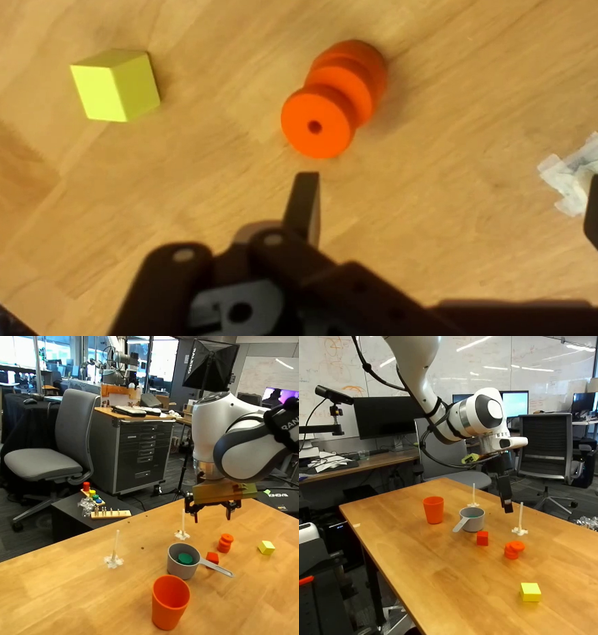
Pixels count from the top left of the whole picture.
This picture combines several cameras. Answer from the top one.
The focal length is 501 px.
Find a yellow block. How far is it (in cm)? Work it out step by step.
Position in the image: (115, 87)
Edge pixels: (105, 51), (129, 120)
Size in pixels = √((129 - 105)² + (120 - 51)²) = 73 px
Real size ≈ 4.3 cm
Distance = focal length × real size / size in pixels = 501 × 4.3 / 73 = 29.5 cm
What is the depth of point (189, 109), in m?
0.311
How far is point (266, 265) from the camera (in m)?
0.107
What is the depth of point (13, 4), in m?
0.309
